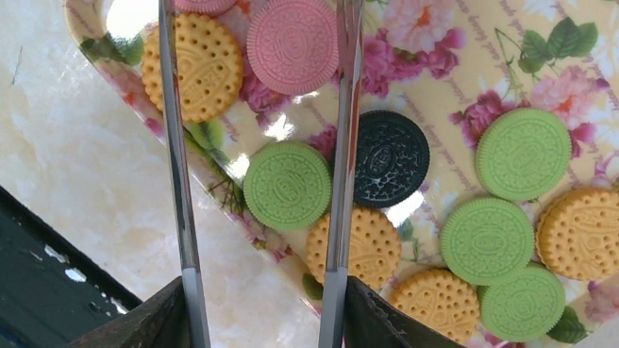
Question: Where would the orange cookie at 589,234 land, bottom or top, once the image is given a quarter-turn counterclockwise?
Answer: Top

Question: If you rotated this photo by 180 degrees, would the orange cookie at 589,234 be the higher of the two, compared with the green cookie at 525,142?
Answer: Yes

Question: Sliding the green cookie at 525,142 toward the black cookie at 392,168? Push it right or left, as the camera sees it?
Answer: Left

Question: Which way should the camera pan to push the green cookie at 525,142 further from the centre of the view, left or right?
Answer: Left

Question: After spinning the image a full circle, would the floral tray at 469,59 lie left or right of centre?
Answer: Right

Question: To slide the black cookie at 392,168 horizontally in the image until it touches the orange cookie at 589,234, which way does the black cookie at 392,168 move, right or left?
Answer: Right

